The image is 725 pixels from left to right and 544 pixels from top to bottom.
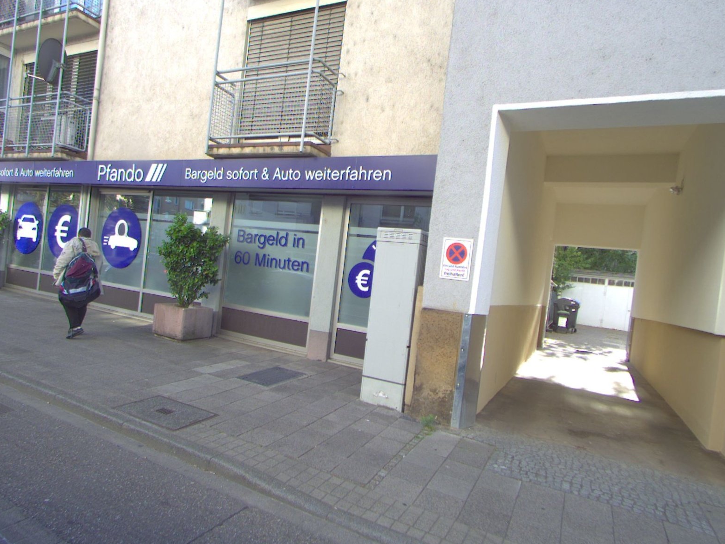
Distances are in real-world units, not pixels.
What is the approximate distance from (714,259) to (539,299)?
604 cm

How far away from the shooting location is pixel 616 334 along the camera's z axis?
2301 cm

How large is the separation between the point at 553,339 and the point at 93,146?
15.7 m

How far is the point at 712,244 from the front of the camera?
5.84 m

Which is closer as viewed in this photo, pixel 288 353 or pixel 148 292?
pixel 288 353

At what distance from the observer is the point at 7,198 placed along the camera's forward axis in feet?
35.2

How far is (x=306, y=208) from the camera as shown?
9.29 metres

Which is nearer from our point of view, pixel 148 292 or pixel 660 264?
pixel 148 292

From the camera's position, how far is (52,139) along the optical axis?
358 inches

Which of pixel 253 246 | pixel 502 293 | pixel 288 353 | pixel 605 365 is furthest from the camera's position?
pixel 605 365

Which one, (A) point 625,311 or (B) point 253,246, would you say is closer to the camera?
(B) point 253,246

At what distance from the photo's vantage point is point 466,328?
4604mm

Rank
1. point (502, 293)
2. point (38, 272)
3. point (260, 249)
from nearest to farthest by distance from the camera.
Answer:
point (502, 293)
point (260, 249)
point (38, 272)

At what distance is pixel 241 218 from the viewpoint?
8127 mm

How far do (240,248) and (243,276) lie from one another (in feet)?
1.64

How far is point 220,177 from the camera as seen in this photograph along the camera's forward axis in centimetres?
727

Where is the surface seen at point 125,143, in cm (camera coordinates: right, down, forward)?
(-478, -249, 905)

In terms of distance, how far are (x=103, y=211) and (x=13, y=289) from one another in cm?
348

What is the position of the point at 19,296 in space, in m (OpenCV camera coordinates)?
(-7.86, 0.53, 10.07)

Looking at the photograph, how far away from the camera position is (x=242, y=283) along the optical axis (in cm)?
806

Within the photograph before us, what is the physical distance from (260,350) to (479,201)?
4.26 meters

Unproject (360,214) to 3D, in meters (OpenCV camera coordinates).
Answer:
(-0.04, -0.88, 7.34)

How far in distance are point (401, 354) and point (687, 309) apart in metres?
4.50
